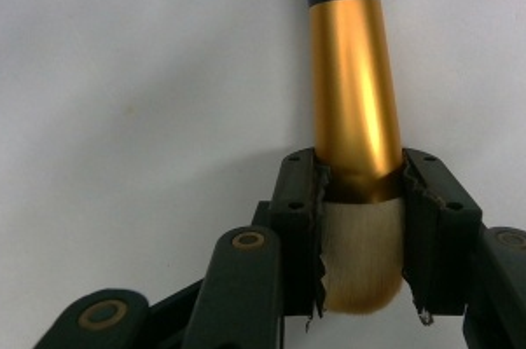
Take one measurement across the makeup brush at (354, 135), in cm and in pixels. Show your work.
True size ≈ 1.7 cm
Edges: (316, 138), (398, 133)
Size in the image = √((398 − 316)² + (138 − 133)²) = 82 px
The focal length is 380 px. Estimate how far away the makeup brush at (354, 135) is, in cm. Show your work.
Depth = focal length × true size ÷ size in the image = 380 × 1.7 ÷ 82 = 7.9 cm
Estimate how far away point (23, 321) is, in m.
0.115
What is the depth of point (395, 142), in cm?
7.8
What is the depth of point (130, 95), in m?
0.098
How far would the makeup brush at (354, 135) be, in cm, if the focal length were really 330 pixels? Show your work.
Depth = focal length × true size ÷ size in the image = 330 × 1.7 ÷ 82 = 6.8 cm
